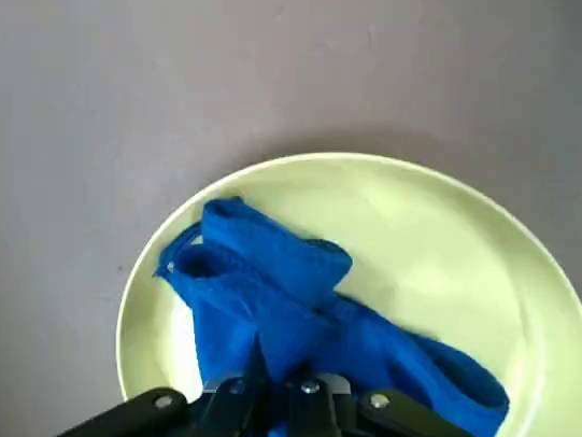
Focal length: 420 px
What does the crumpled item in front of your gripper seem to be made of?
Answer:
Woven fabric
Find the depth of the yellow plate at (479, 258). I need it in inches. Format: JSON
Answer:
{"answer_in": 6.3}
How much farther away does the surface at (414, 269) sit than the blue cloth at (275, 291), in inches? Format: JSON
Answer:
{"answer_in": 1.2}
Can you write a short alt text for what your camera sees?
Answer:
A robot gripper reaches a crumpled blue cloth in a pale yellow dish on a grey surface.
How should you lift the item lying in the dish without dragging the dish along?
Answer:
Pinch a fold and lift straight up
